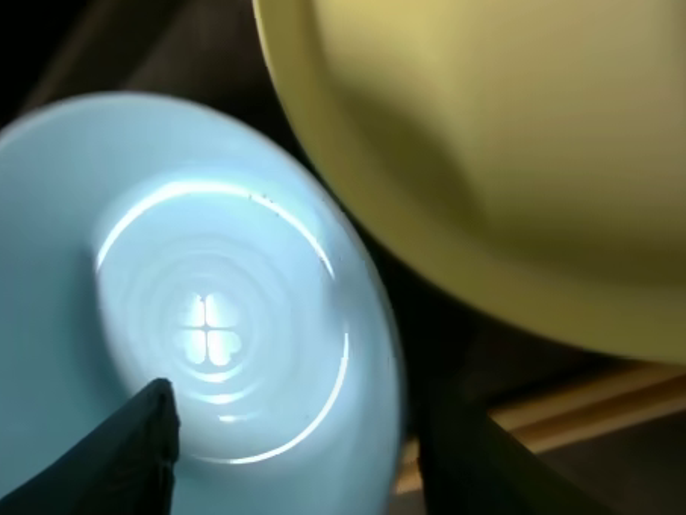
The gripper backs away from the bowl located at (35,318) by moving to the right.
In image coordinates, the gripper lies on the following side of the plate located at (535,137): left.
